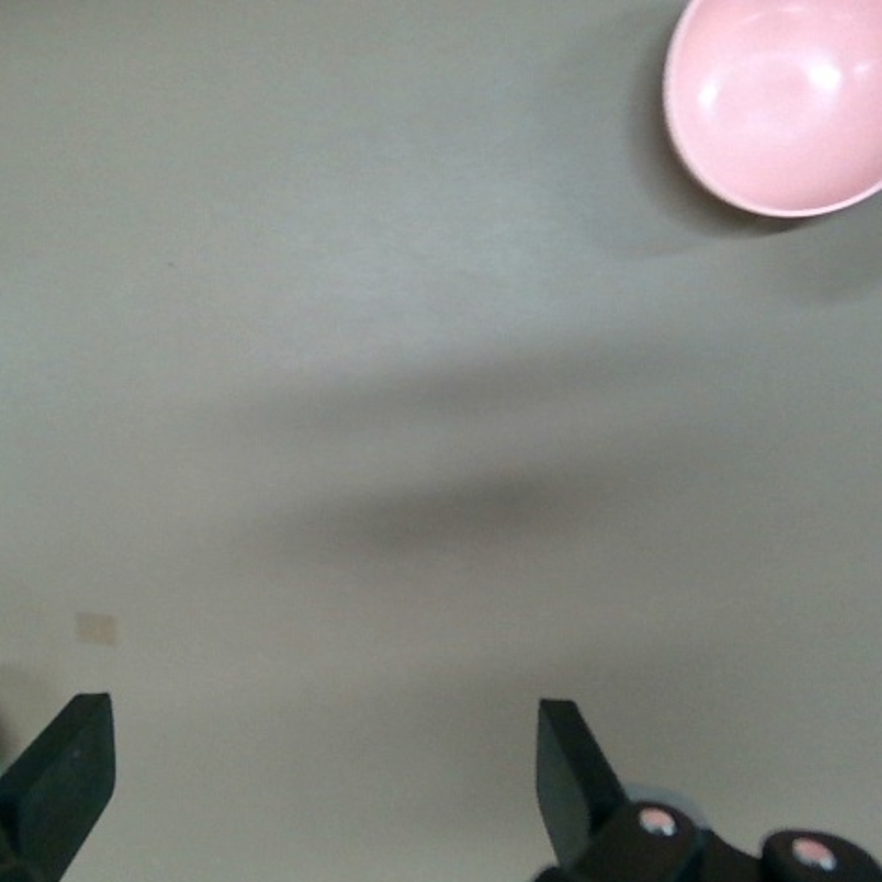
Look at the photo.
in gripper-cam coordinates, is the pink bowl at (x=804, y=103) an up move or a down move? Up.
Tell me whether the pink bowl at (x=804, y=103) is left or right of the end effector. Right.
